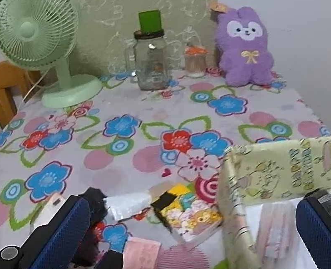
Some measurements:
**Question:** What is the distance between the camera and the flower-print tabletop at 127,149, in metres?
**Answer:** The camera is separated from the flower-print tabletop at 127,149 by 0.425 m.

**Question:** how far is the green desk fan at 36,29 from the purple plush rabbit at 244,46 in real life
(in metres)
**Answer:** The green desk fan at 36,29 lies at a distance from the purple plush rabbit at 244,46 of about 0.466 m.

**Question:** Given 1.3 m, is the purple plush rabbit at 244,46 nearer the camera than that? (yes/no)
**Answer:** Yes.

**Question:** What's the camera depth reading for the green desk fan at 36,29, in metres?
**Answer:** The picture puts the green desk fan at 36,29 at a depth of 0.440 m.

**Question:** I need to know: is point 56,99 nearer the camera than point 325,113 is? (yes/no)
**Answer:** Yes.

